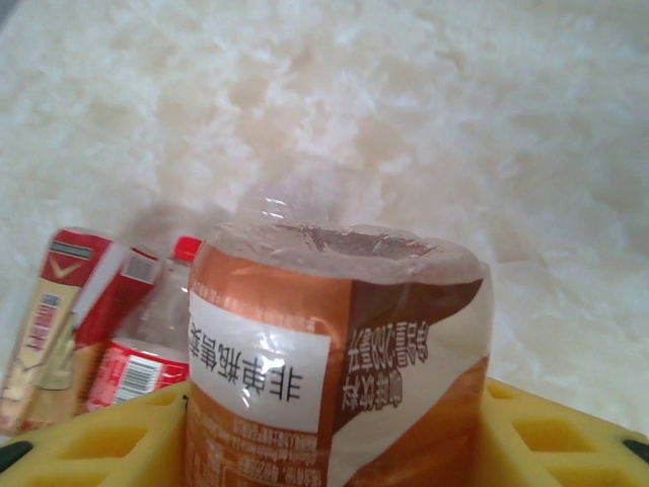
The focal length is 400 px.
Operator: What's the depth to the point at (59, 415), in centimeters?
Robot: 24.9 cm.
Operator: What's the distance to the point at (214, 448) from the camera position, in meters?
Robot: 0.061 m.
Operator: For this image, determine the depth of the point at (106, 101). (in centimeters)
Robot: 39.6 cm.
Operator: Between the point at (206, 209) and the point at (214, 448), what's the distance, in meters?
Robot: 0.294 m.
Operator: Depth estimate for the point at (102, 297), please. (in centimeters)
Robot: 26.4 cm.
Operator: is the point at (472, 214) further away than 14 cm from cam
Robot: Yes.
